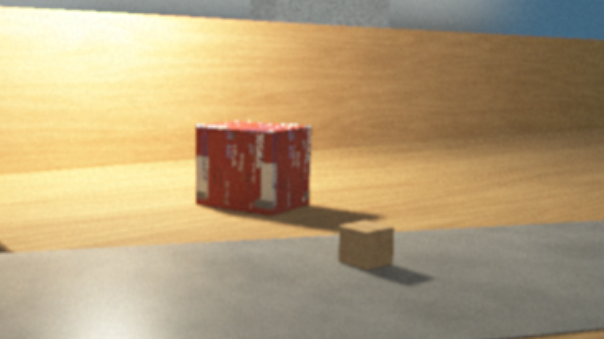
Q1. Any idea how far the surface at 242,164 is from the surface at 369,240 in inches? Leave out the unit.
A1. 8.8

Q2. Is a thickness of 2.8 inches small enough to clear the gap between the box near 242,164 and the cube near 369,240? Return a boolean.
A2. true

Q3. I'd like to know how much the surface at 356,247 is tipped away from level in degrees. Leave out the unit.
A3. 90

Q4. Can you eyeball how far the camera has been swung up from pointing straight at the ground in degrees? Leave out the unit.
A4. 82

